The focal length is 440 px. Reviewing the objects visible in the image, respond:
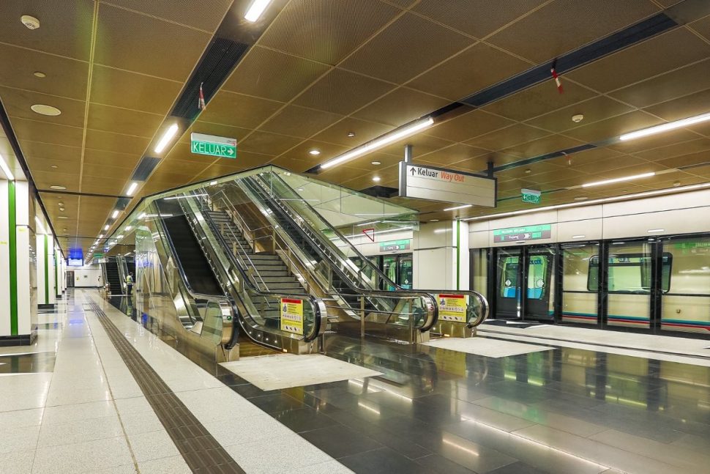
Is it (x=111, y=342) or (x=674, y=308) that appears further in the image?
(x=674, y=308)

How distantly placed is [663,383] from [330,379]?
12.7 feet

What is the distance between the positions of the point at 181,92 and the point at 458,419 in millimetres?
3968

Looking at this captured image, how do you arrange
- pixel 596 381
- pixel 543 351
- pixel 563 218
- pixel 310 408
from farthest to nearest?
1. pixel 563 218
2. pixel 543 351
3. pixel 596 381
4. pixel 310 408

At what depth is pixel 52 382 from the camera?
4.91 metres

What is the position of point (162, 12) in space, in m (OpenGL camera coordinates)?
(-1.32, 1.54, -3.03)

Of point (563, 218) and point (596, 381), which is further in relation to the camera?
point (563, 218)

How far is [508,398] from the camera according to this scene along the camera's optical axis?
4367 mm

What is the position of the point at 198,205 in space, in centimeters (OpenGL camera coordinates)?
(-449, 91, -1264)

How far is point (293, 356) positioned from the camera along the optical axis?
655 cm

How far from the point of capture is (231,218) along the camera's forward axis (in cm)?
1353

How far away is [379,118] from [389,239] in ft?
34.6

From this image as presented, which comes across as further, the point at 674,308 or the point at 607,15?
the point at 674,308

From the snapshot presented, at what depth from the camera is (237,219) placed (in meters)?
13.3

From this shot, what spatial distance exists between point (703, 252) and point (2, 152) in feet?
41.5

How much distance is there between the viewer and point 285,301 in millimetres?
7164

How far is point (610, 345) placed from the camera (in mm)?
7930

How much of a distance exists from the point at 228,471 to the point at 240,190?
10517 mm

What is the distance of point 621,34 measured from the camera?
338 centimetres

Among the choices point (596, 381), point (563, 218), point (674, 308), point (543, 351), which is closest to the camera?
point (596, 381)

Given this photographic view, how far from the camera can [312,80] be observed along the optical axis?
13.5ft

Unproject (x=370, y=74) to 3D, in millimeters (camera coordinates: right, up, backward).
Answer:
(136, 1472, -3982)

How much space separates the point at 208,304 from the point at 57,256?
63.3 ft
